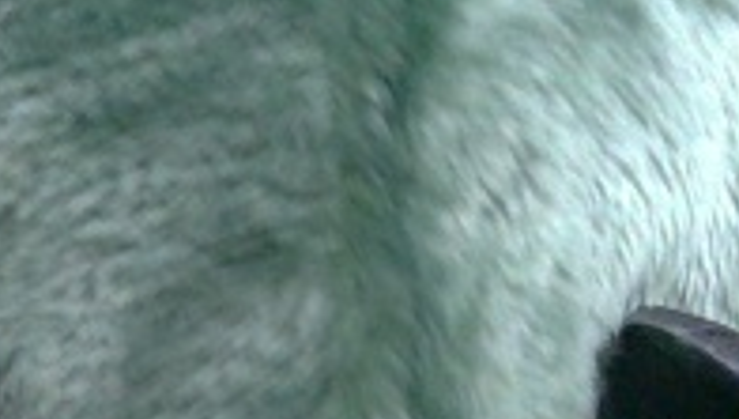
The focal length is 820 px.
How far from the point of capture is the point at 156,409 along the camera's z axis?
0.233 feet

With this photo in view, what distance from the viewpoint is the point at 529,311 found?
0.080m

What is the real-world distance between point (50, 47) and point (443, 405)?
0.164 ft

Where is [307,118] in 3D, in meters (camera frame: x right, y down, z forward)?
(-0.006, -0.008, 0.077)

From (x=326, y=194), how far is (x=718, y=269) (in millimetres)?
44

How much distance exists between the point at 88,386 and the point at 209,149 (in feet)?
0.082

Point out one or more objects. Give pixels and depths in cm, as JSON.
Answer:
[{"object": "fur", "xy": [258, 277], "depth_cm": 7.3}]

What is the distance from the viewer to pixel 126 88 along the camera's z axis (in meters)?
0.077

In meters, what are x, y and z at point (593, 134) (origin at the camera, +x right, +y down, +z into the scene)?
(0.021, -0.007, 0.086)

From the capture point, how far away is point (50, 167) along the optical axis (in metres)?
0.075

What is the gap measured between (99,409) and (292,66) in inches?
1.44

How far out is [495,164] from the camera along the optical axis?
0.080m

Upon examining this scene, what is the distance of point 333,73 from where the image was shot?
0.255 feet

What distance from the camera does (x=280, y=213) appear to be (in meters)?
0.075

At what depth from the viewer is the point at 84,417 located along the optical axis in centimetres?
7.2
